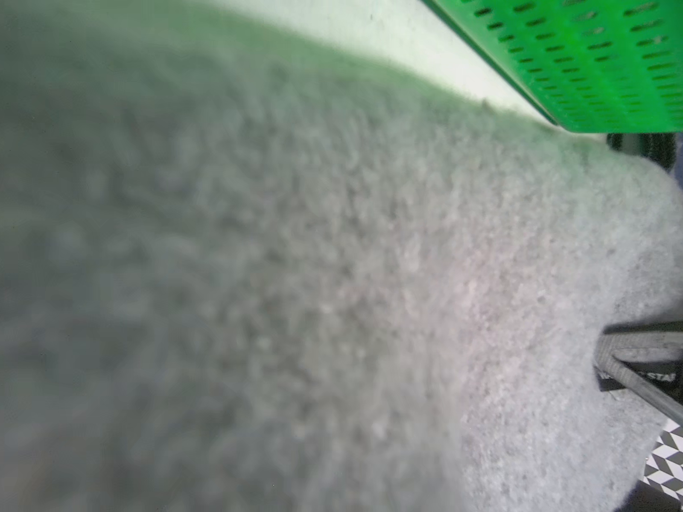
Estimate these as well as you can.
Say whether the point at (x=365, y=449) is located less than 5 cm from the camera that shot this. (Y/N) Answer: N
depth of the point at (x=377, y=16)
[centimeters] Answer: 9.7
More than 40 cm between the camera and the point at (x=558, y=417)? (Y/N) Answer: N
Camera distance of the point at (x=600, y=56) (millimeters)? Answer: 102
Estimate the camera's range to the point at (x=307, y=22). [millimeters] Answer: 86
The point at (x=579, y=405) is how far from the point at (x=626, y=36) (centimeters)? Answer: 17.6
